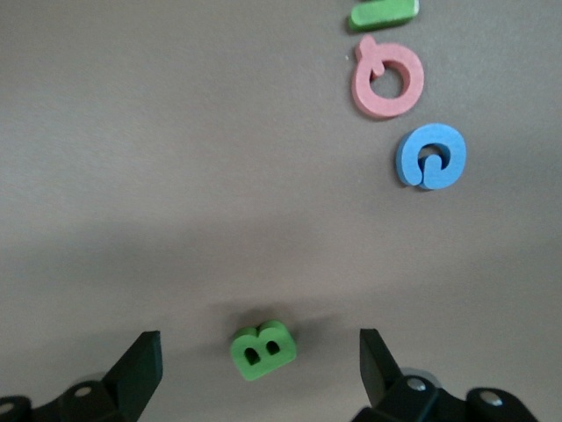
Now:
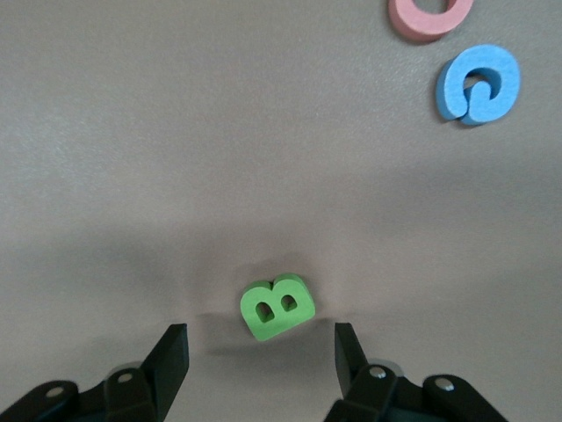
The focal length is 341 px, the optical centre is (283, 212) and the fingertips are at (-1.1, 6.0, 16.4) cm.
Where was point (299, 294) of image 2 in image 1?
[281, 340]
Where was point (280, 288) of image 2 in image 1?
[265, 335]
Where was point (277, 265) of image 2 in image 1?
[263, 313]
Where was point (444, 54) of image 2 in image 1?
[399, 130]
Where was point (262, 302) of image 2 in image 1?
[249, 347]
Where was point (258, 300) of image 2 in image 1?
[246, 346]
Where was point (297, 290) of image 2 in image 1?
[280, 336]
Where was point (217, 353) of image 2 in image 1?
[210, 391]
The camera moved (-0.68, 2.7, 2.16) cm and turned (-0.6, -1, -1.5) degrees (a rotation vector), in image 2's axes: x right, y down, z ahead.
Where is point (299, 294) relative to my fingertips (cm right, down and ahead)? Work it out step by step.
In image 1: (281, 340)
Lens distortion: small
With the camera's turn undone = (281, 340) rotated by (0.6, 1, 1.5) degrees = (284, 336)
Parallax in y = 336 − 294 = 42 px
Pixels from centre = 336 − 212 = 124 px
Depth = (focal length × move down − pixels from centre × move ahead) / parallax = (341 × 2.7 − 124 × 2.16) / 42 = (920.7 − 267.84) / 42 = 652.86 / 42 = 15.5 cm
Right of the camera = (x − centre x) × depth / focal length = (299 − 283) × 15.5 / 341 = 0.7 cm
Down from the camera = (y − centre y) × depth / focal length = (294 − 212) × 15.5 / 341 = 3.7 cm
From the fingertips = (right, down, depth) − fingertips = (0.7, 3.7, 15.5) − (-1.1, 6.0, 16.4) = (1.8, -2.3, -0.9) cm
Between the fingers? no
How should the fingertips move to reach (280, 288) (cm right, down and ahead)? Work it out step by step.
In image 1: (265, 335)
Lens distortion: small
With the camera's turn undone = (265, 335) rotated by (0.6, 1, 1.5) degrees = (268, 330)
Parallax in y = 330 − 288 = 42 px
Pixels from centre = 330 − 212 = 118 px
Depth = (focal length × move down − pixels from centre × move ahead) / parallax = (341 × 2.7 − 118 × 2.16) / 42 = (920.7 − 254.88) / 42 = 665.82 / 42 = 15.9 cm
Right of the camera = (x − centre x) × depth / focal length = (280 − 283) × 15.9 / 341 = -0.1 cm
Down from the camera = (y − centre y) × depth / focal length = (288 − 212) × 15.9 / 341 = 3.5 cm
From the fingertips = (right, down, depth) − fingertips = (-0.1, 3.5, 15.9) − (-1.1, 6.0, 16.4) = (1.0, -2.5, -0.5) cm
Between the fingers? no
